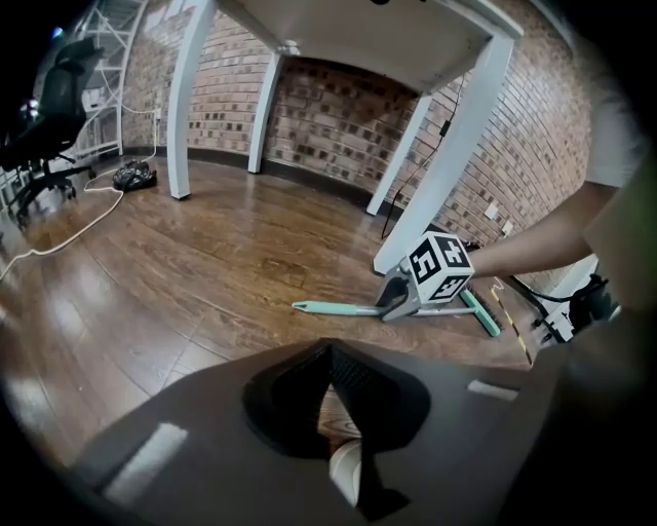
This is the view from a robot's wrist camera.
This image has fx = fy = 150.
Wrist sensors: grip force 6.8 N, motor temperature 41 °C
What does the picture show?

A wide-angle gripper view of a room with a wooden floor and brick walls, where a person's arm reaches towards a tool with a green handle and a cube with black-and-white markers near a white table's legs.

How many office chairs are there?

One

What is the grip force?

6.8 N

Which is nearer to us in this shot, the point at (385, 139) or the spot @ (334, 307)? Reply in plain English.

Looking at the point at (385, 139) and the spot @ (334, 307), the camera sits closer to the spot @ (334, 307).

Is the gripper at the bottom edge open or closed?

Open

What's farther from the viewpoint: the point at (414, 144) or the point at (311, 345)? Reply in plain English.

Depth comparison of the point at (414, 144) and the point at (311, 345): the farther is the point at (414, 144).

